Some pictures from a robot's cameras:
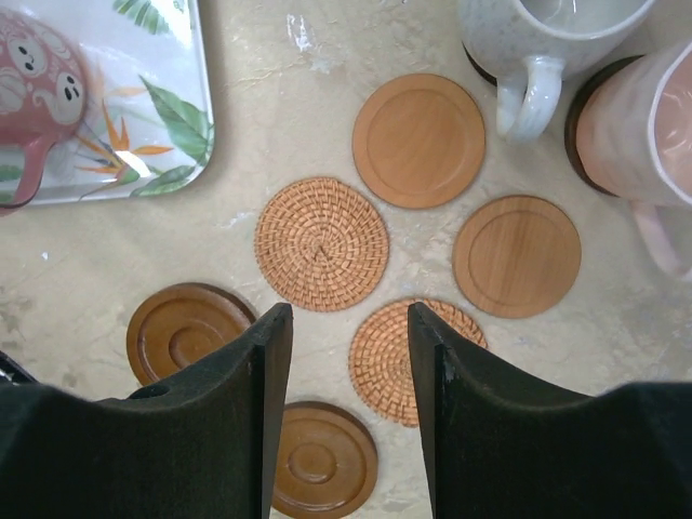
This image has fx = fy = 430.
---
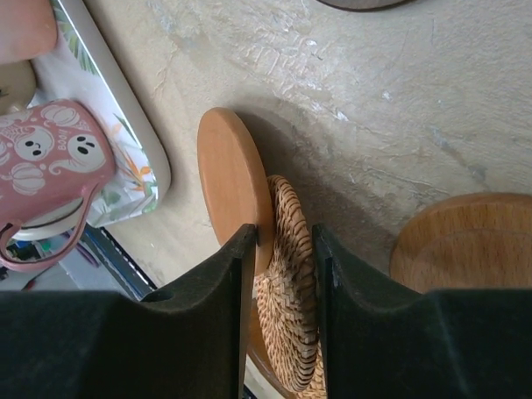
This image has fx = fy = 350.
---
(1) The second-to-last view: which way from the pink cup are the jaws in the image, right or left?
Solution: Right
